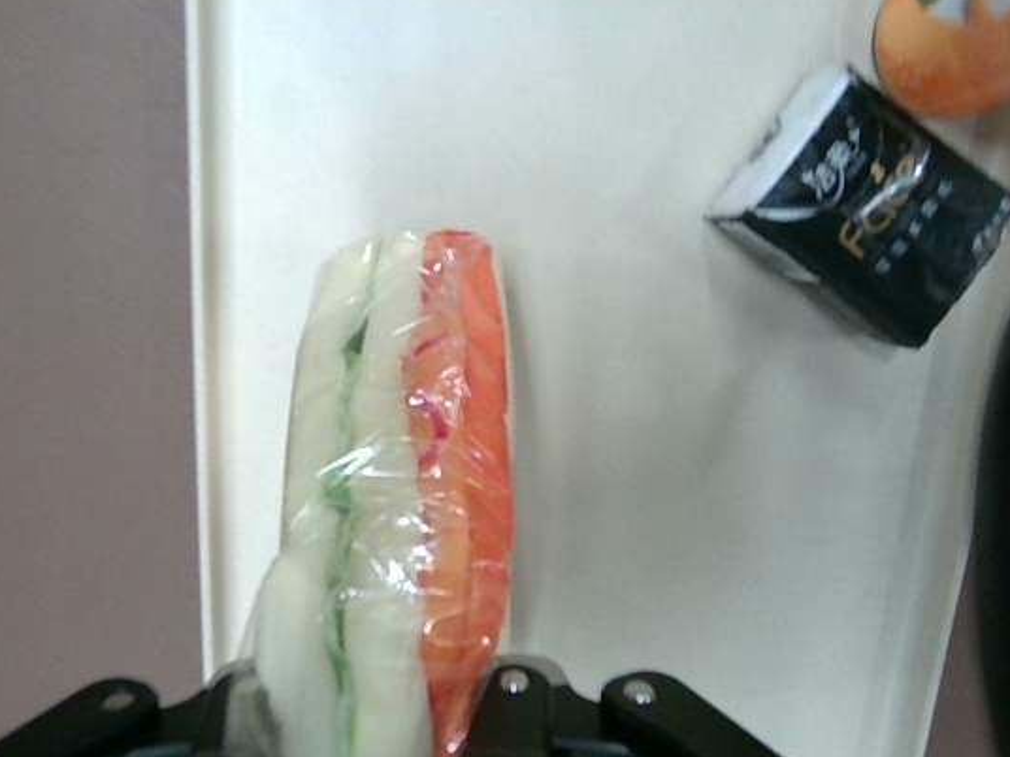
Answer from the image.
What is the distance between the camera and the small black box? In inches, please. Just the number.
8.0
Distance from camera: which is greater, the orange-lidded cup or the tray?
tray
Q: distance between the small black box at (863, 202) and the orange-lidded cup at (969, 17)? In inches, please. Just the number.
2.1
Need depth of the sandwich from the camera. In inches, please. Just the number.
4.6
